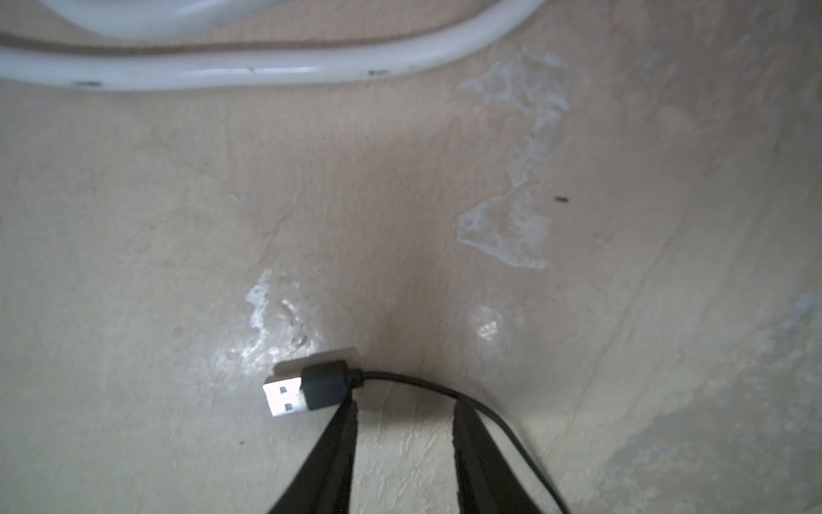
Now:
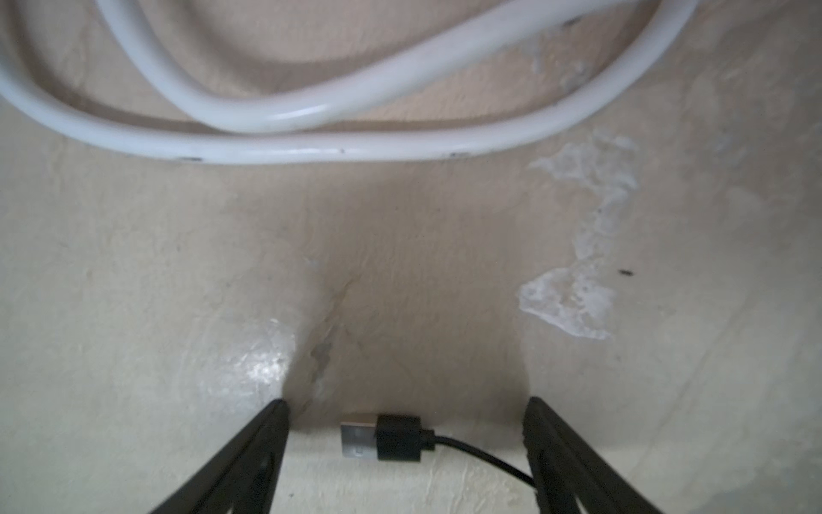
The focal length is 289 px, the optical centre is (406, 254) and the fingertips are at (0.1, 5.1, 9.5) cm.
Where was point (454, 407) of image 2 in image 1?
[399, 345]
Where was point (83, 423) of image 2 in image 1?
[14, 382]
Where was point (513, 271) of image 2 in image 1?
[449, 202]
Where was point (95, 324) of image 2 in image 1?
[17, 276]
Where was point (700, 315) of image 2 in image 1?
[636, 240]
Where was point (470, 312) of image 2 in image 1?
[408, 246]
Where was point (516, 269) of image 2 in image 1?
[452, 199]
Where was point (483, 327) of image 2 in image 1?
[422, 261]
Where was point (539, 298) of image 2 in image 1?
[476, 229]
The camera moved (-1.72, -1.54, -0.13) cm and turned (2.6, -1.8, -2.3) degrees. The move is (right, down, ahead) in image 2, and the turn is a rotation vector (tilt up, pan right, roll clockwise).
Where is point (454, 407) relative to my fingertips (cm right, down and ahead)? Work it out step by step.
Same point in image 1: (399, 345)
Lens distortion: small
Corrected for the turn = (399, 345) rotated by (-2.6, 1.8, 2.3) degrees = (404, 359)
Shift in x = 404 - 454 = -50 px
Pixels from centre = 404 - 406 = -2 px
Depth = (focal length · move right - pixels from centre · move ahead) / shift = (289 · (-1.72) - (-2) · (-0.13)) / (-50) = (-497.08 - 0.26) / (-50) = -497.34 / (-50) = 9.9 cm
Right of the camera ≈ 1.7 cm
Down from the camera ≈ 4.9 cm
From the fingertips = (right, down, depth) - fingertips = (1.7, 4.9, 9.9) - (0.1, 5.1, 9.5) = (1.6, -0.2, 0.4) cm
Between the fingers? yes
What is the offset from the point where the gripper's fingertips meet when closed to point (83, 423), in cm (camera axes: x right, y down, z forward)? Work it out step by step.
Same point in image 1: (14, 382)
Lens distortion: small
Corrected for the turn = (14, 382) rotated by (-2.6, 1.8, 2.3) degrees = (27, 377)
Shift in x = 27 - 83 = -56 px
Pixels from centre = 27 - 406 = -379 px
Depth = (focal length · move right - pixels from centre · move ahead) / shift = (289 · (-1.72) - (-379) · (-0.13)) / (-56) = (-497.08 - 49.27) / (-56) = -546.35 / (-56) = 9.8 cm
Right of the camera ≈ -11.0 cm
Down from the camera ≈ 5.3 cm
From the fingertips = (right, down, depth) - fingertips = (-11.0, 5.3, 9.8) - (0.1, 5.1, 9.5) = (-11.1, 0.2, 0.3) cm
Between the fingers? no
